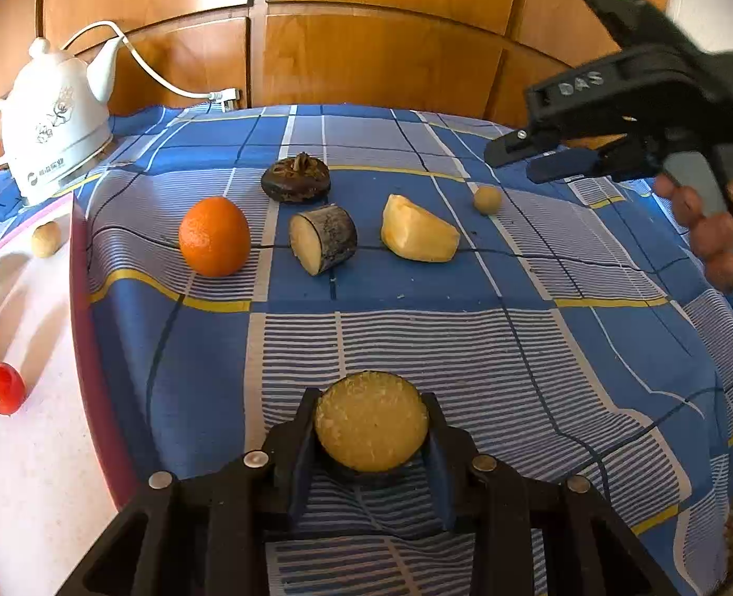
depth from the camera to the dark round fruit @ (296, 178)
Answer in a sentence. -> In camera coordinates, the dark round fruit @ (296, 178) has a depth of 20.4 cm.
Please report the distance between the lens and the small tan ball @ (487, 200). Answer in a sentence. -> The estimated depth of the small tan ball @ (487, 200) from the camera is 23.8 cm.
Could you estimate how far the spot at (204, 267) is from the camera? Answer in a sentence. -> The z-distance from the camera to the spot at (204, 267) is 14.4 cm.
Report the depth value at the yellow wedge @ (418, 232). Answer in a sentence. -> The distance from the camera to the yellow wedge @ (418, 232) is 17.7 cm.
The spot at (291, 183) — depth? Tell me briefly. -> The depth of the spot at (291, 183) is 20.2 cm.
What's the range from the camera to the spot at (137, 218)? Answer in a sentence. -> The estimated depth of the spot at (137, 218) from the camera is 17.1 cm.
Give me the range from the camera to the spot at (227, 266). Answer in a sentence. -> Measured from the camera, the spot at (227, 266) is 15.0 cm away.
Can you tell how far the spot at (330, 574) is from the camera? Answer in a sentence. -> Along the camera's viewing axis, the spot at (330, 574) is 6.4 cm out.
